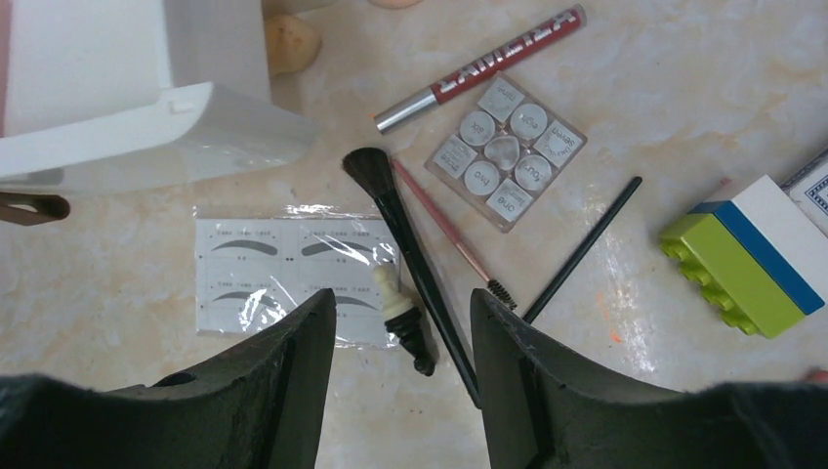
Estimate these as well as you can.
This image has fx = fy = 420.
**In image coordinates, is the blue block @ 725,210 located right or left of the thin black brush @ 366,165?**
Right

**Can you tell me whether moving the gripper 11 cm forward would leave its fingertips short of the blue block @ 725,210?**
No

